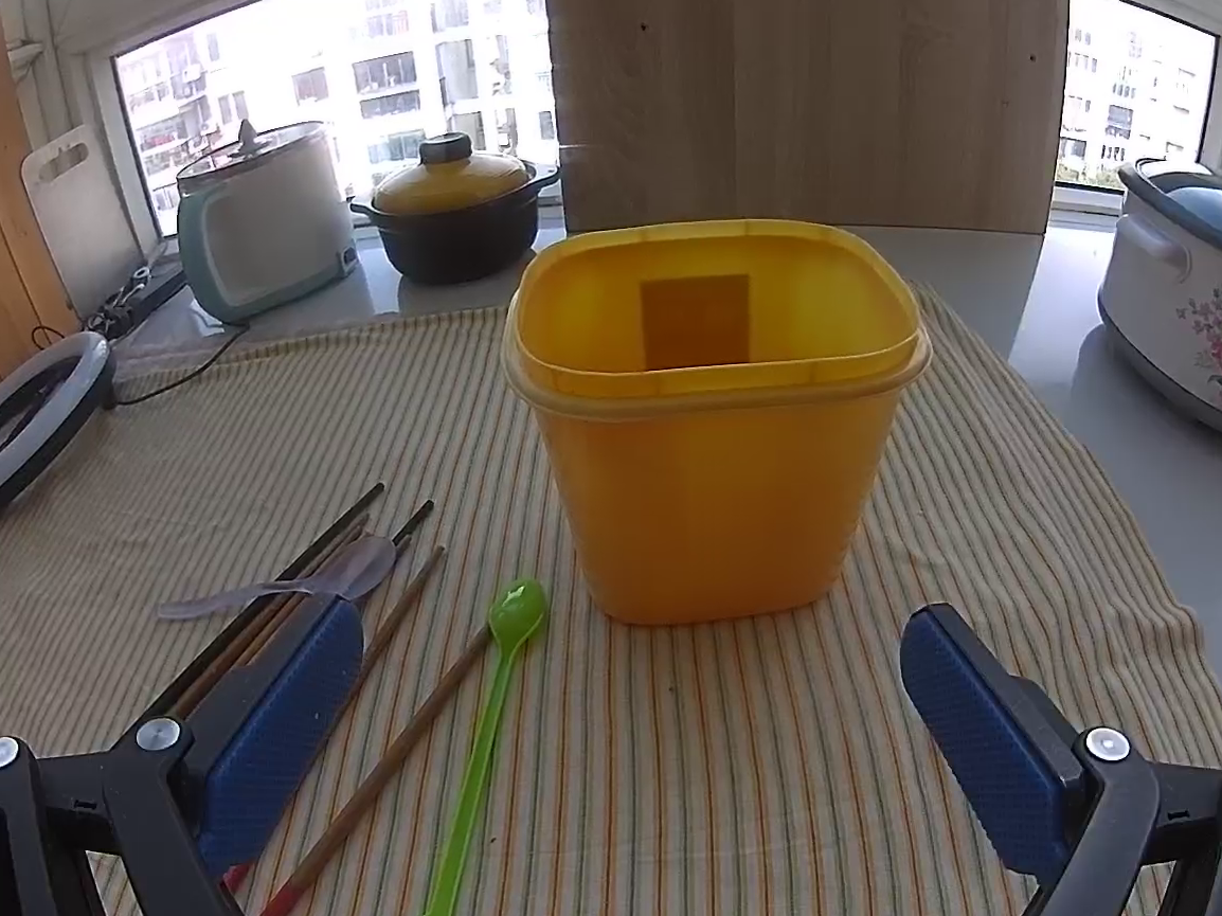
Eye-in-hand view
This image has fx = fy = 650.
Locate a green spoon and estimate the distance from the camera (cm). It may not be in the frame, in which case answer "unknown".

[480, 743], 23.2 centimetres

Give a pixel on the empty yellow bin, and its distance along the optical axis in cm. It may not be in the frame, in which case answer "unknown".

[713, 415], 18.7 centimetres

